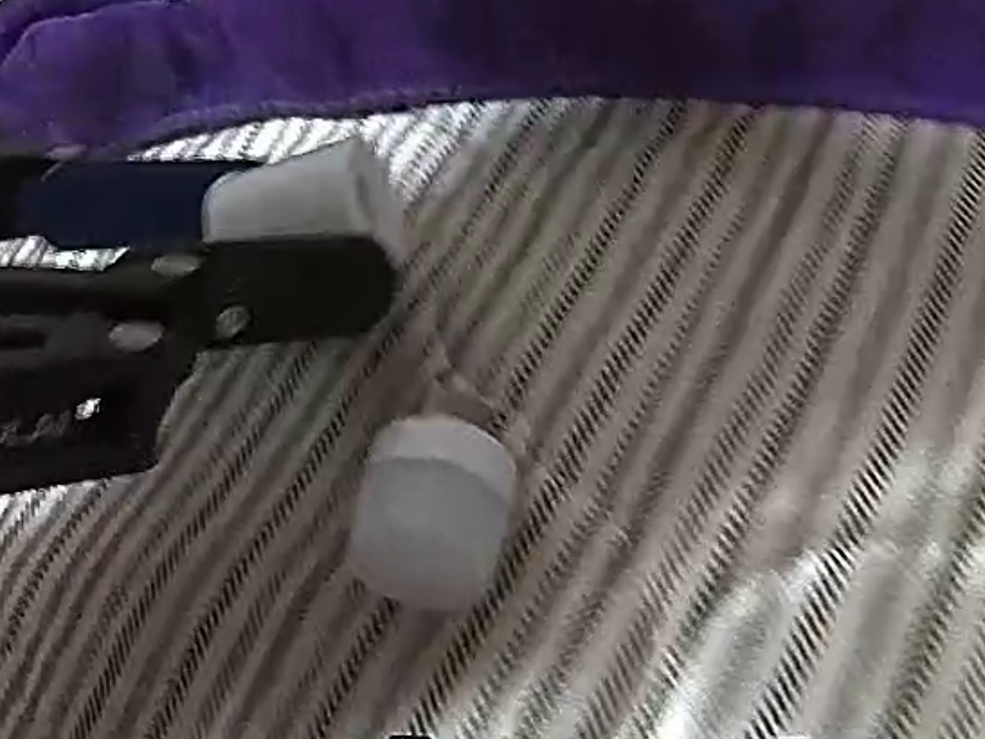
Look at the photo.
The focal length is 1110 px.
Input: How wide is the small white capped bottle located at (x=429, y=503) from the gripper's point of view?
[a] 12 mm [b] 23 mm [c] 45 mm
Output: [b] 23 mm
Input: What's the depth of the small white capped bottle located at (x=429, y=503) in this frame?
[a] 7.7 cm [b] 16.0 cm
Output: [b] 16.0 cm
